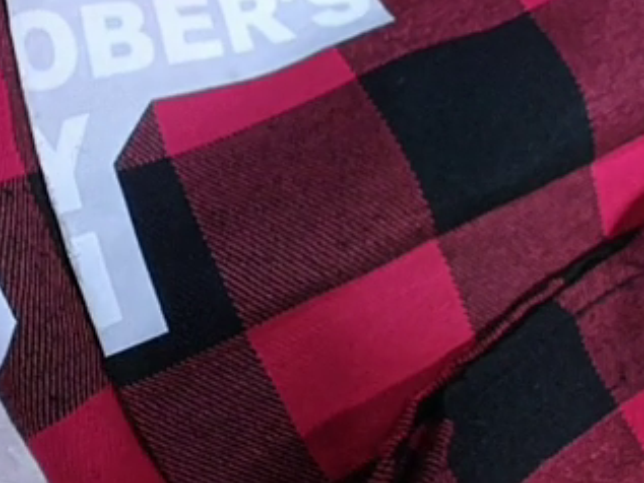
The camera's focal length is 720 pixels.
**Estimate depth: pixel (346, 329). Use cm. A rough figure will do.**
around 13 cm

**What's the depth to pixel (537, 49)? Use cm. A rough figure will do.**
around 13 cm

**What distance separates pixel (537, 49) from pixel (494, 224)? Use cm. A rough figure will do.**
around 4 cm

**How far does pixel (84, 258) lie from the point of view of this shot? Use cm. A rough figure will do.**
around 12 cm

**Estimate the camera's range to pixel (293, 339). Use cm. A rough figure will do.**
around 12 cm

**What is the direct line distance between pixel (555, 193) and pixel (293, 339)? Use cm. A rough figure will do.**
around 6 cm

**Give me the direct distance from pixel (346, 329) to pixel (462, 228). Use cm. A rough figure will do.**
around 3 cm

